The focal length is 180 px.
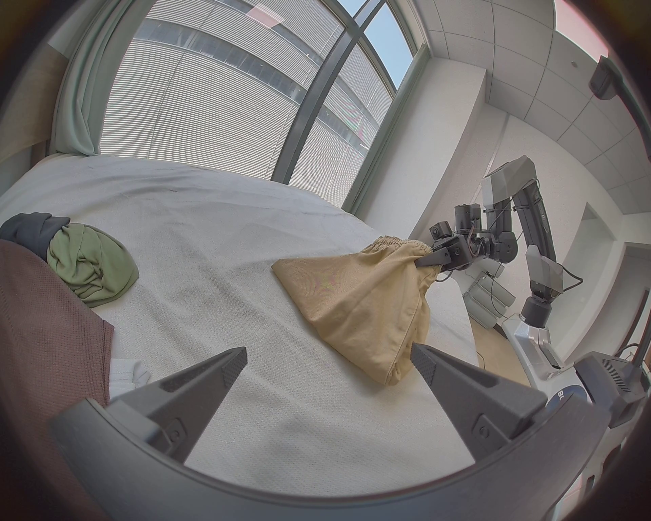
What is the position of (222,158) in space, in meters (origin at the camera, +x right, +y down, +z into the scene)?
(-0.688, -0.692, 0.976)

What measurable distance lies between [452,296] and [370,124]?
6.246 feet

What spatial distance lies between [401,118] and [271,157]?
64.13 inches

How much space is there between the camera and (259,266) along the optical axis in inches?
11.30

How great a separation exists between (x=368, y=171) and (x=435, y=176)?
76.8cm

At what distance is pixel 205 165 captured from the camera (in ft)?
2.99

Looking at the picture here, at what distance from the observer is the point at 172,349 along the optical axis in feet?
0.40

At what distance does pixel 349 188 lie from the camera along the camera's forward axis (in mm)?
2002

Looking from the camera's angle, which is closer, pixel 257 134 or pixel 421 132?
pixel 257 134

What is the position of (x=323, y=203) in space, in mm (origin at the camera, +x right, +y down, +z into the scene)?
(-12, -397, 1180)

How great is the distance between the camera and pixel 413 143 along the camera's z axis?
1644mm

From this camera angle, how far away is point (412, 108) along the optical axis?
1.53 metres

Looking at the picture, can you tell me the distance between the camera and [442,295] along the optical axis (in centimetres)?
59.9

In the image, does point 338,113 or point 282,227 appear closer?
point 282,227

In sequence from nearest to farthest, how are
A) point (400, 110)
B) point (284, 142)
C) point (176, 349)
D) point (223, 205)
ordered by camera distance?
point (176, 349) < point (223, 205) < point (284, 142) < point (400, 110)

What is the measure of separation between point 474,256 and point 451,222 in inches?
92.76

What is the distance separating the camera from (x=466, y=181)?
6.244 feet

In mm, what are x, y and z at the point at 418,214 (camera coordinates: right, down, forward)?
(1051, -522, 1807)

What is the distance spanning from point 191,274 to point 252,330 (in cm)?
11.8

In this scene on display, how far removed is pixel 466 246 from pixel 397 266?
13.1 cm

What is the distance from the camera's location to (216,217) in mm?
359

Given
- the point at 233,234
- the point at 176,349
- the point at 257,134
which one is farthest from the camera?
the point at 257,134

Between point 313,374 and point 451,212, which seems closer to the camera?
point 313,374
